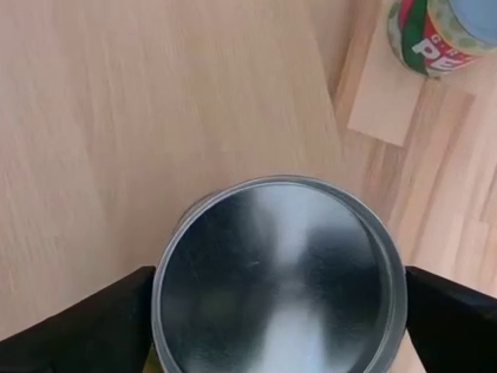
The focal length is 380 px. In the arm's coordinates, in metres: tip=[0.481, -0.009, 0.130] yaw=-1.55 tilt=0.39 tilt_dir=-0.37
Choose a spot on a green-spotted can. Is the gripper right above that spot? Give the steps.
Green-spotted can: at (443, 31)
Going straight down, the gripper lands at: (284, 279)
Error right in the picture ≈ 0.114 m
Error up in the picture ≈ 0.123 m
Picture right, in the arm's axes = (cos(yaw), sin(yaw)) = (cos(-1.55), sin(-1.55)) = (0.021, -1.000)
Picture up, in the arm's axes = (-sin(yaw), cos(yaw)) = (1.000, 0.021)
Move = error right · picture right + error up · picture up = 0.114 · (0.021, -1.000) + 0.123 · (1.000, 0.021) = (0.125, -0.111) m
Goal = tip + move = (0.481, -0.009) + (0.125, -0.111) = (0.606, -0.120) m
Length of the move = √(0.125² + (-0.111)²) = 0.167 m
Lined up (within 0.02 m)? 0.167 ≥ 0.02, so no
